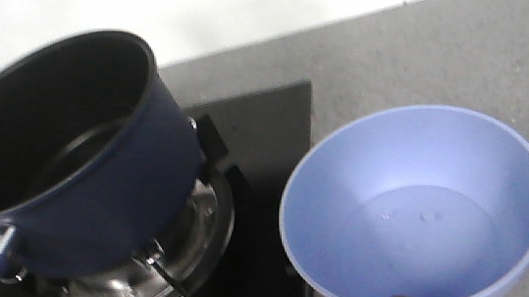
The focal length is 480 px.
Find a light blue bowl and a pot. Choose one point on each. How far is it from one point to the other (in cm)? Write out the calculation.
Light blue bowl: at (423, 203), depth ≈ 33.7 cm
Pot: at (43, 194), depth ≈ 25.9 cm
Difference in the image plane ≈ 22.6 cm
Depth difference = 33.7 - 25.9 = 7.8 cm
Distance = √(difference in the image plane² + depth difference²) = √(22.6² + 7.8²) = 23.9 cm
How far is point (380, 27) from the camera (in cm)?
50.3
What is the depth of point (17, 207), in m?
0.261
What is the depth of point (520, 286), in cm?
29.5
